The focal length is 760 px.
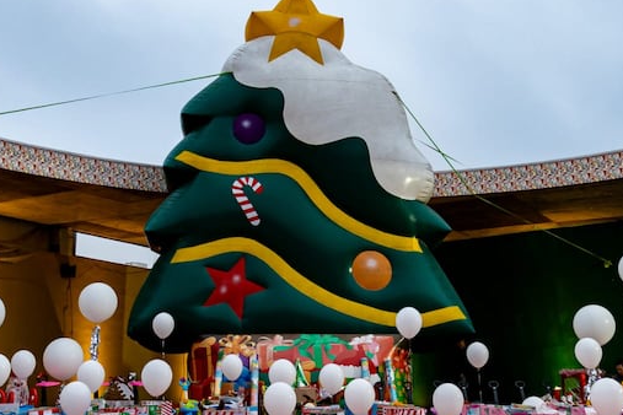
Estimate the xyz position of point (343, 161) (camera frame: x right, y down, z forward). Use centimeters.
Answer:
(54, -78, 1282)

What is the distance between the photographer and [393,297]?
486 inches

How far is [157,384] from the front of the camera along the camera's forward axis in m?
8.01

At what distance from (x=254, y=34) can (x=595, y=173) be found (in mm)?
6655

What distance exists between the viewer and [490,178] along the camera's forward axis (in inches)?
585

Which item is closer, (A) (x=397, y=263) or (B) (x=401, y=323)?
(B) (x=401, y=323)

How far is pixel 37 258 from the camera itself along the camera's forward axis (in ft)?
55.8

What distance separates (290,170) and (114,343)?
8.55 m

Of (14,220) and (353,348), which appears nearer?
(353,348)

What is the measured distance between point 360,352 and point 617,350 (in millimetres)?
6115

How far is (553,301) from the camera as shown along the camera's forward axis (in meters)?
16.1

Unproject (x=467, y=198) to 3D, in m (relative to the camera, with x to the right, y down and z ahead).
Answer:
(3.18, -0.19, 15.55)

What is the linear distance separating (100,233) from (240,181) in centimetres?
782

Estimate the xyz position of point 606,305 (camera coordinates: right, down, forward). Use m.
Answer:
(5.95, 1.97, 15.37)

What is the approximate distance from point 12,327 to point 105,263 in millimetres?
3294

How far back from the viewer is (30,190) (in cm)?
1426

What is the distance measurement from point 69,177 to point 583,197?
9.85m

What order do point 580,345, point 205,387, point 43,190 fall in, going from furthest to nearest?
point 43,190, point 205,387, point 580,345

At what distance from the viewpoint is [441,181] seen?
15361 mm

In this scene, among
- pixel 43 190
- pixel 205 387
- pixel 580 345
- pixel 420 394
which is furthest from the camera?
pixel 420 394

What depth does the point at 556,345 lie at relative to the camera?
16.0 metres

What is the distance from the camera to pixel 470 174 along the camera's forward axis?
595 inches
